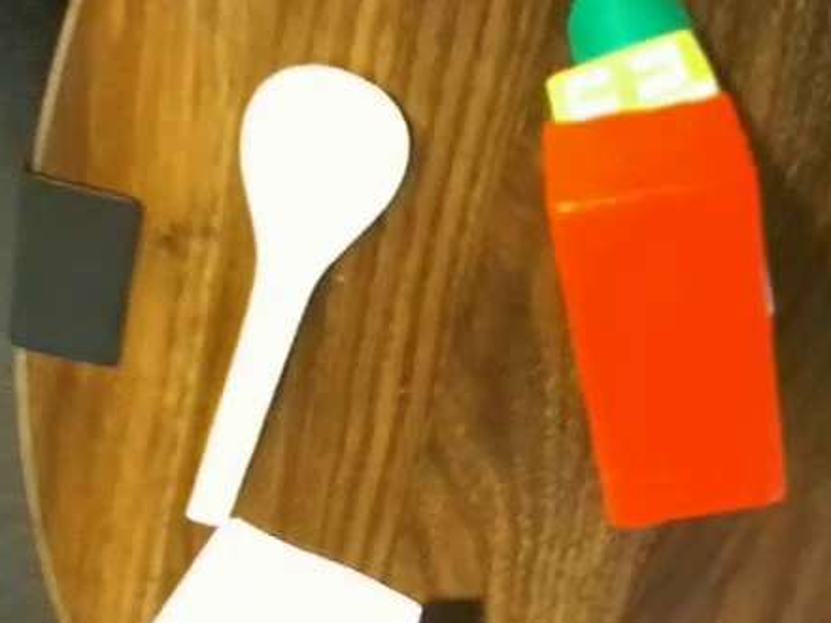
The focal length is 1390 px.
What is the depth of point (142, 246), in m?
0.35
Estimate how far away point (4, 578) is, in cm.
119.1
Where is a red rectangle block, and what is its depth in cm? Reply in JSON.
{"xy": [648, 170], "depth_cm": 20.1}
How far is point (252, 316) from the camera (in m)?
0.35
